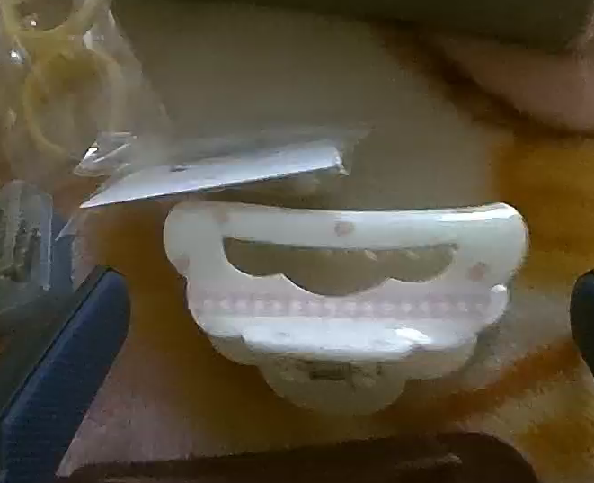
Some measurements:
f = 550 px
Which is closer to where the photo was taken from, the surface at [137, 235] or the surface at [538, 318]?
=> surface at [538, 318]
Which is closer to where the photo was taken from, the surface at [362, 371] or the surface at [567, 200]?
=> surface at [362, 371]
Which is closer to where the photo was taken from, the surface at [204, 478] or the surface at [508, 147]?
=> surface at [204, 478]
